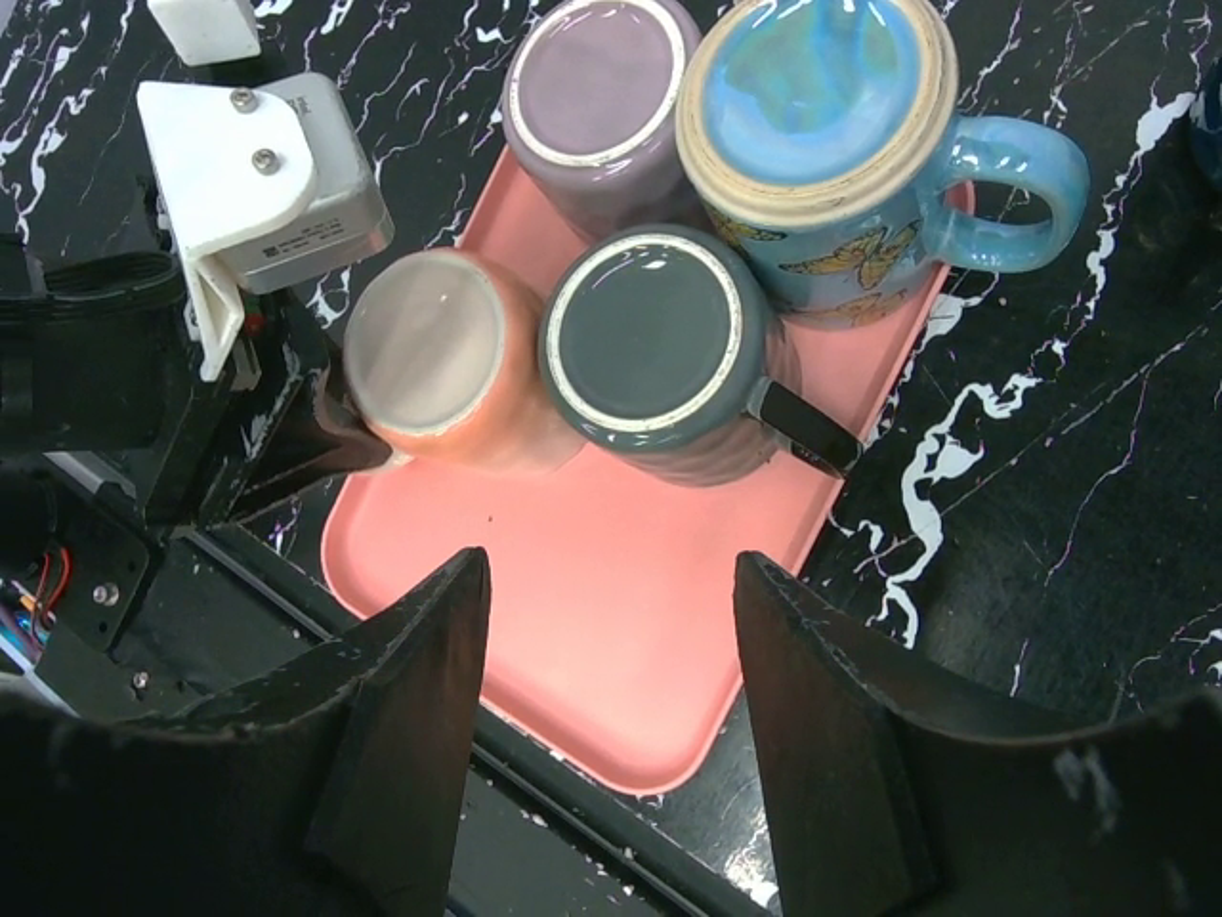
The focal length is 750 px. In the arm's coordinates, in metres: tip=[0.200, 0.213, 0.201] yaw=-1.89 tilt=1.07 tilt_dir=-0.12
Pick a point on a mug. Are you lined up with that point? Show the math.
Mug: at (825, 144)
Spot straight below the gripper: (762, 578)
Error right in the picture ≈ 0.043 m
Error up in the picture ≈ 0.122 m
Picture right, in the arm's axes = (cos(yaw), sin(yaw)) = (cos(-1.89), sin(-1.89)) = (-0.314, -0.949)
Picture up, in the arm's axes = (-sin(yaw), cos(yaw)) = (0.949, -0.314)
Move = error right × picture right + error up × picture up = 0.043 × (-0.314, -0.949) + 0.122 × (0.949, -0.314) = (0.102, -0.079) m
Target = tip + move = (0.200, 0.213) + (0.102, -0.079) = (0.302, 0.134) m
Distance to move = √(0.102² + (-0.079)²) = 0.129 m
Lined up (within 0.02 m)? 0.129 ≥ 0.02, so no
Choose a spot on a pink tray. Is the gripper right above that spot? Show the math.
Pink tray: at (613, 654)
Spot straight below the gripper: (762, 578)
Error right in the picture ≈ -0.068 m
Error up in the picture ≈ -0.033 m
Picture right, in the arm's axes = (cos(yaw), sin(yaw)) = (cos(-1.89), sin(-1.89)) = (-0.314, -0.949)
Picture up, in the arm's axes = (-sin(yaw), cos(yaw)) = (0.949, -0.314)
Move = error right × picture right + error up × picture up = -0.068 × (-0.314, -0.949) + (-0.033) × (0.949, -0.314) = (-0.010, 0.075) m
Target = tip + move = (0.200, 0.213) + (-0.010, 0.075) = (0.190, 0.288) m
Distance to move = √((-0.010)² + 0.075²) = 0.076 m
Lined up (within 0.02 m)? 0.076 ≥ 0.02, so no
